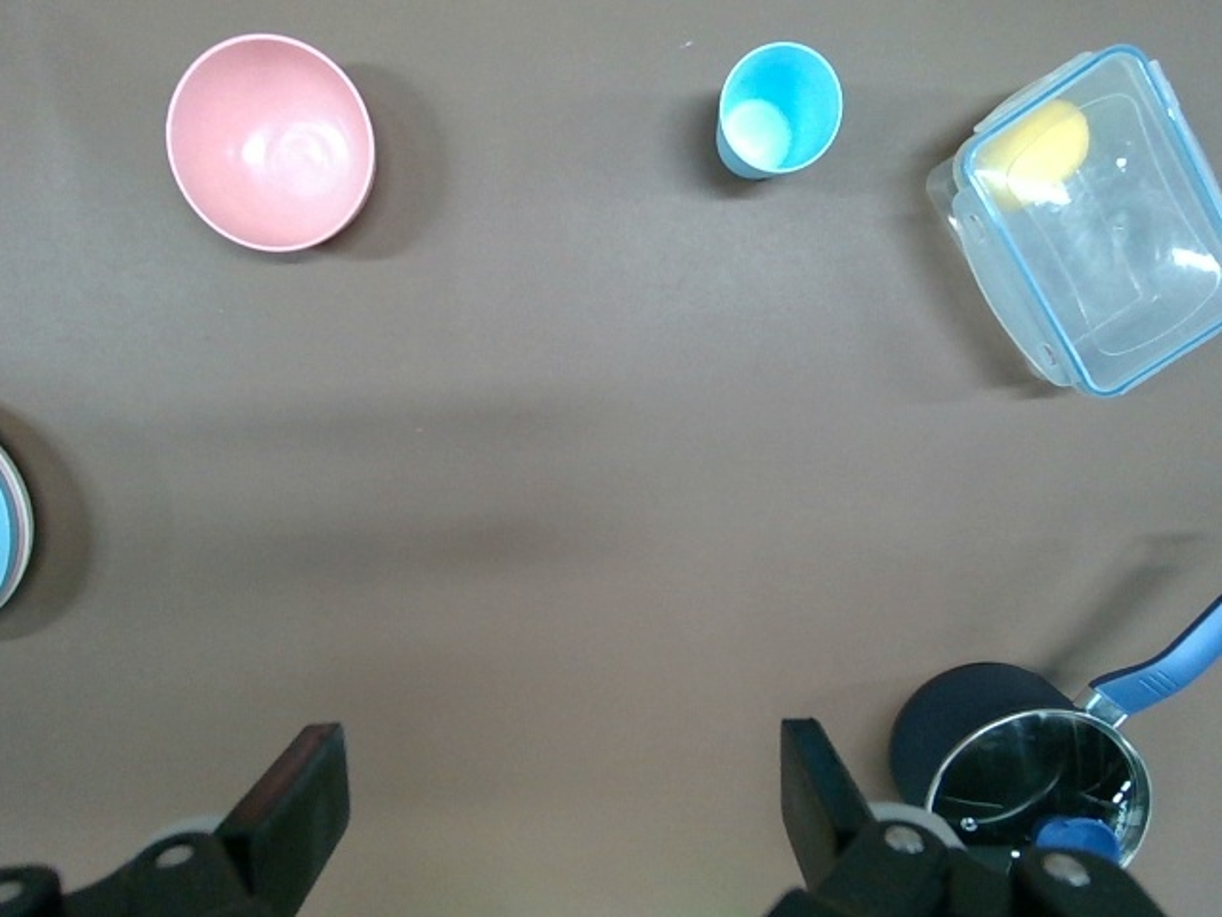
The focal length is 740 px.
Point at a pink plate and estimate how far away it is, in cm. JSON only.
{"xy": [270, 132], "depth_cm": 51.8}
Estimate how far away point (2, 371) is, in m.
0.557
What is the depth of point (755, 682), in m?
0.616
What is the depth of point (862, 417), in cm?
57.7
